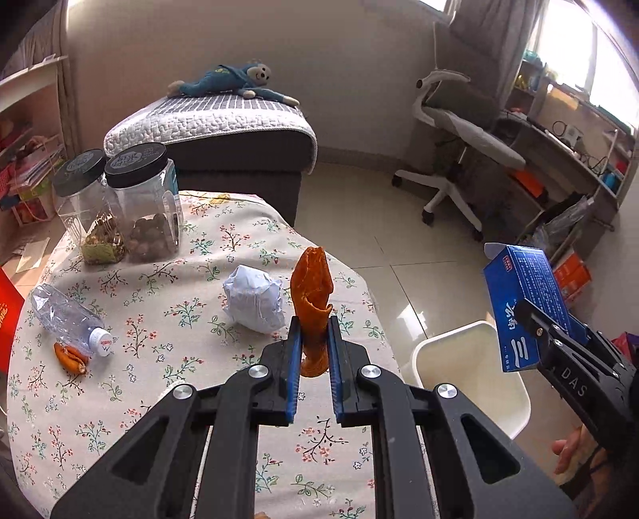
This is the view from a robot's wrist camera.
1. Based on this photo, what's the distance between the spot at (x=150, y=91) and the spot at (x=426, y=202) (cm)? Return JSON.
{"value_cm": 149.3}
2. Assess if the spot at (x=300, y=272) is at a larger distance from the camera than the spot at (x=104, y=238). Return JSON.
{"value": false}
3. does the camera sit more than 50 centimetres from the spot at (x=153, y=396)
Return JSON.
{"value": false}
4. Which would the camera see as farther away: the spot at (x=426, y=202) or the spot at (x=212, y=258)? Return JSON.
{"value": "spot at (x=426, y=202)"}
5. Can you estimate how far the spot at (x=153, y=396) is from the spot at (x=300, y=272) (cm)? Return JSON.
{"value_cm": 24.5}
